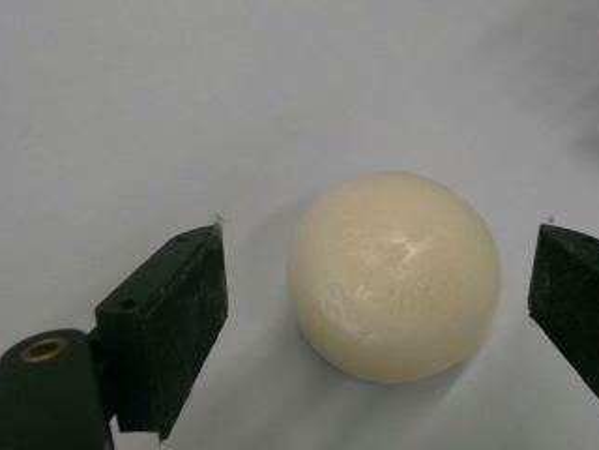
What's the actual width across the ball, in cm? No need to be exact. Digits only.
7
